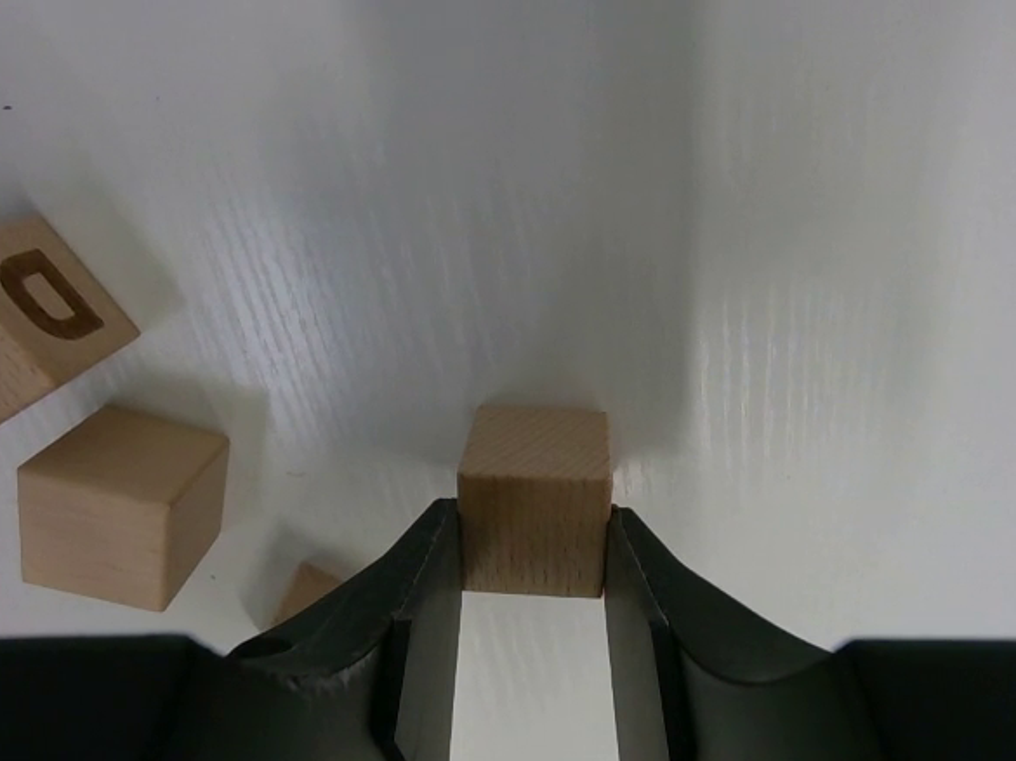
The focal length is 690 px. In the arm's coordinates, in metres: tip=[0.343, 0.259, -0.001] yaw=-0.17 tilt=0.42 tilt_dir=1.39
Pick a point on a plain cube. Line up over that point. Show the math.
Plain cube: at (124, 506)
Where the gripper would land: (529, 524)
Gap right in the picture ≈ -0.080 m
Gap up in the picture ≈ 0.012 m
Picture right, in the arm's axes = (cos(yaw), sin(yaw)) = (cos(-0.17), sin(-0.17)) = (0.986, -0.169)
Picture up, in the arm's axes = (-sin(yaw), cos(yaw)) = (0.169, 0.986)
Move = gap right × picture right + gap up × picture up = -0.080 × (0.986, -0.169) + 0.012 × (0.169, 0.986) = (-0.077, 0.025) m
New position = tip + move = (0.343, 0.259) + (-0.077, 0.025) = (0.266, 0.284) m
Distance to move = √((-0.077)² + 0.025²) = 0.081 m
Lined up before the move (within 0.02 m)? 0.081 ≥ 0.02, so no
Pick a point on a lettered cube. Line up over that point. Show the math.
Lettered cube: at (25, 322)
Where the gripper would land: (529, 524)
Gap right in the picture ≈ -0.091 m
Gap up in the picture ≈ 0.048 m
Picture right, in the arm's axes = (cos(yaw), sin(yaw)) = (cos(-0.17), sin(-0.17)) = (0.986, -0.169)
Picture up, in the arm's axes = (-sin(yaw), cos(yaw)) = (0.169, 0.986)
Move = gap right × picture right + gap up × picture up = -0.091 × (0.986, -0.169) + 0.048 × (0.169, 0.986) = (-0.082, 0.063) m
New position = tip + move = (0.343, 0.259) + (-0.082, 0.063) = (0.261, 0.322) m
Distance to move = √((-0.082)² + 0.063²) = 0.103 m
Lined up before the move (within 0.02 m)? 0.103 ≥ 0.02, so no
